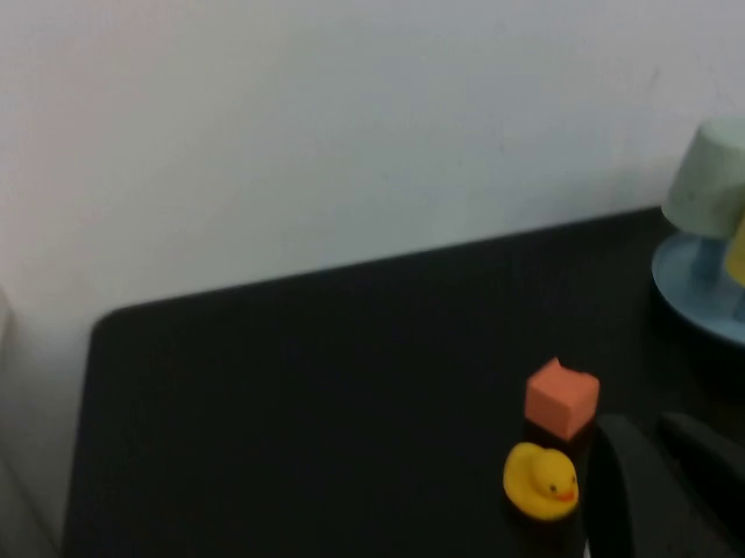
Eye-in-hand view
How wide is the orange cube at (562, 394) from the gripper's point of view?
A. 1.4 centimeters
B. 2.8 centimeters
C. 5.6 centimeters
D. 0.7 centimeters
C
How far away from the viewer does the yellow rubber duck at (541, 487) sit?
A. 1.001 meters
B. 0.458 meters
B
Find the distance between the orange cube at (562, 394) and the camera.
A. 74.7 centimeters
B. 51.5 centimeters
B
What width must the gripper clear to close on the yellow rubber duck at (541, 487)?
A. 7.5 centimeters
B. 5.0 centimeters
B
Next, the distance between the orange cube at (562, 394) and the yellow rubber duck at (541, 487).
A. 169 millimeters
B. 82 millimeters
B
